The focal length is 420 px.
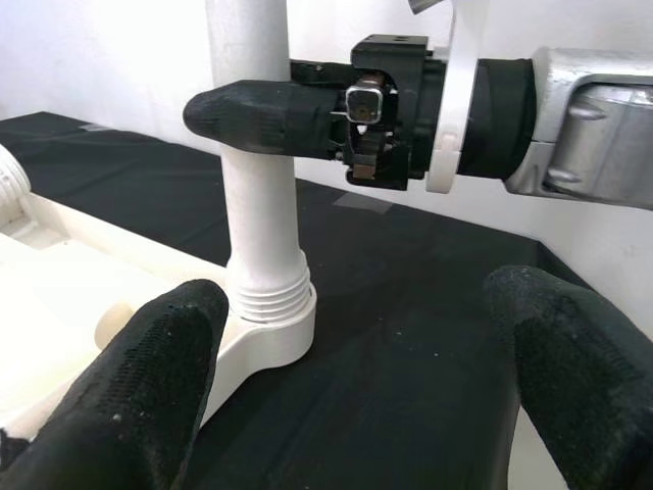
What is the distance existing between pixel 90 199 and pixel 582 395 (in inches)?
20.12

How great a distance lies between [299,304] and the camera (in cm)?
25.6

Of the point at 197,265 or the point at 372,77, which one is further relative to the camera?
the point at 197,265

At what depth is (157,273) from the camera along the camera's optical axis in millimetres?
322

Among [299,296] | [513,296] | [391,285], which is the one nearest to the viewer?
[513,296]

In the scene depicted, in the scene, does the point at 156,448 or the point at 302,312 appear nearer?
the point at 156,448

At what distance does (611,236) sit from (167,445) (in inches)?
15.87

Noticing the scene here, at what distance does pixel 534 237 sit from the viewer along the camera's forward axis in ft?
1.32

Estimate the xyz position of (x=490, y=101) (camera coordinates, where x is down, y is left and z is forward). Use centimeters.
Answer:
(-5.0, -5.6, 14.5)

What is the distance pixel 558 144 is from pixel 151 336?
0.458 feet

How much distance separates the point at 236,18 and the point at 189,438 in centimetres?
15.8

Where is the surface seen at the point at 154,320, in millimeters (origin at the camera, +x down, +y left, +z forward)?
(14, 32, 75)

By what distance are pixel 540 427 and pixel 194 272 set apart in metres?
0.26

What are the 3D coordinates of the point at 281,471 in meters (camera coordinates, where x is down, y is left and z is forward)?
(0.115, 0.025, 0.210)

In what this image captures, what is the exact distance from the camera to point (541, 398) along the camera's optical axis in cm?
7.8

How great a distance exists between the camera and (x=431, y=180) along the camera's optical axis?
0.509 ft

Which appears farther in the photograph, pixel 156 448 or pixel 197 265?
pixel 197 265

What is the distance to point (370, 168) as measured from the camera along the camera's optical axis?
15.8 cm

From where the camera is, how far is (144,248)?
319 millimetres

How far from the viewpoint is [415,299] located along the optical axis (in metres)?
0.33

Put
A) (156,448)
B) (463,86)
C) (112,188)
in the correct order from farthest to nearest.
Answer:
(112,188) → (463,86) → (156,448)

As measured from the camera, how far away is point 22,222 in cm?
36.5

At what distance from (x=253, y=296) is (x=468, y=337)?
0.510 ft
